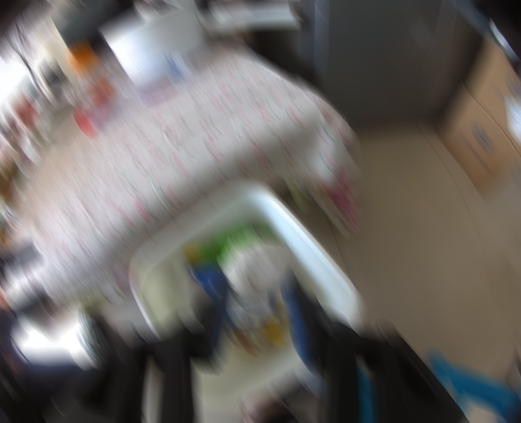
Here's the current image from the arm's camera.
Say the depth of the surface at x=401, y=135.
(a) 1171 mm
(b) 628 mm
(b)
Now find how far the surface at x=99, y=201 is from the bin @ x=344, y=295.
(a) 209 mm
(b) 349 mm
(b)
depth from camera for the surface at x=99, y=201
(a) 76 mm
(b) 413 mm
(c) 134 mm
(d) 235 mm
(d)
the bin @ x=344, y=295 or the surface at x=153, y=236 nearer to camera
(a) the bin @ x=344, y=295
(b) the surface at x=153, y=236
(a)
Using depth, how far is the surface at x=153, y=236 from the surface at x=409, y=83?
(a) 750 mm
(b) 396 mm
(a)
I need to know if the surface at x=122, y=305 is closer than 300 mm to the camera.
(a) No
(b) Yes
(a)
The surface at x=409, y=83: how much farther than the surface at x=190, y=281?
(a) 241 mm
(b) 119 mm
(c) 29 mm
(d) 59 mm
(b)
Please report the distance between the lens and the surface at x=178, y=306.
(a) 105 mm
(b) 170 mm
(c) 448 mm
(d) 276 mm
(d)
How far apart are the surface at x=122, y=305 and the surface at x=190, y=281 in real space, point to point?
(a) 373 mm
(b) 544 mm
(a)
